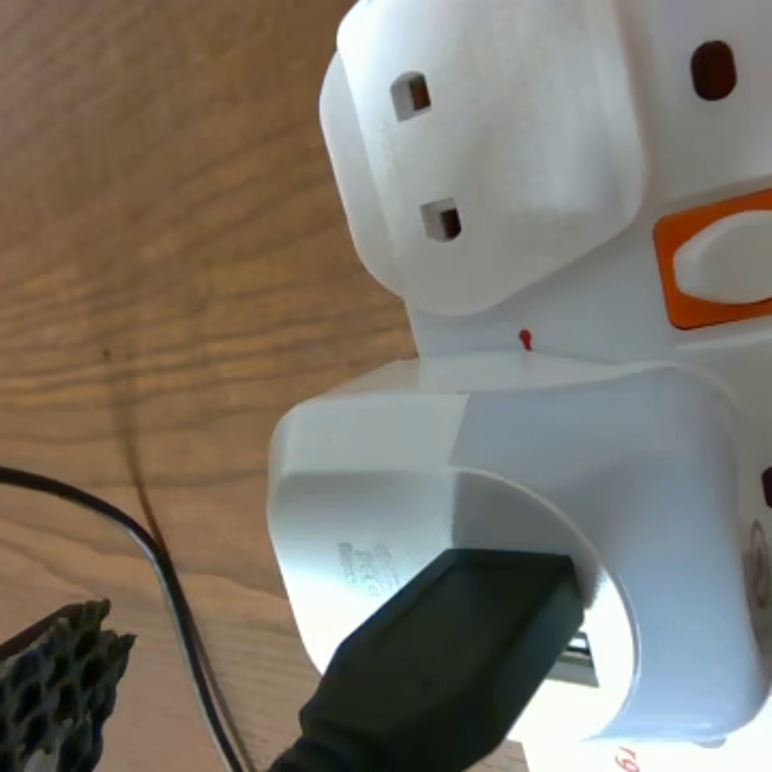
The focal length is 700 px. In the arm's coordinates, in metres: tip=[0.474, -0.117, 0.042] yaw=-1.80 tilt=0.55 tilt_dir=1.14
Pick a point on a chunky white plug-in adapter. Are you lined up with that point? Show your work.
Chunky white plug-in adapter: at (481, 121)
Where the gripper would land: (570, 484)
Offset right in the picture ~ -0.005 m
Offset up in the picture ~ 0.068 m
Picture right, in the arm's axes = (cos(yaw), sin(yaw)) = (cos(-1.80), sin(-1.80)) = (-0.227, -0.974)
Picture up, in the arm's axes = (-sin(yaw), cos(yaw)) = (0.974, -0.227)
Move = offset right * picture right + offset up * picture up = -0.005 * (-0.227, -0.974) + 0.068 * (0.974, -0.227) = (0.067, -0.011) m
New position = tip + move = (0.474, -0.117) + (0.067, -0.011) = (0.541, -0.128) m
Length of the move = sqrt(0.067**2 + (-0.011)**2) = 0.068 m
Lined up (within 0.02 m)? 0.068 >= 0.02, so no
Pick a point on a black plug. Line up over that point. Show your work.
Black plug: at (438, 667)
Where the gripper would land: (570, 484)
Offset right in the picture ~ 0.017 m, after correcting for the viewing angle (in raw pixels, the point is left of the landing spot)
Offset up in the picture ~ 0.023 m, after correcting for the viewing angle (in raw pixels, the point is below the landing spot)
Picture right, in the arm's axes = (cos(yaw), sin(yaw)) = (cos(-1.80), sin(-1.80)) = (-0.227, -0.974)
Picture up, in the arm's axes = (-sin(yaw), cos(yaw)) = (0.974, -0.227)
Move = offset right * picture right + offset up * picture up = 0.017 * (-0.227, -0.974) + 0.023 * (0.974, -0.227) = (0.019, -0.022) m
New position = tip + move = (0.474, -0.117) + (0.019, -0.022) = (0.493, -0.139) m
Length of the move = sqrt(0.019**2 + (-0.022)**2) = 0.029 m
Lined up already (within 0.02 m)? 0.029 >= 0.02, so no
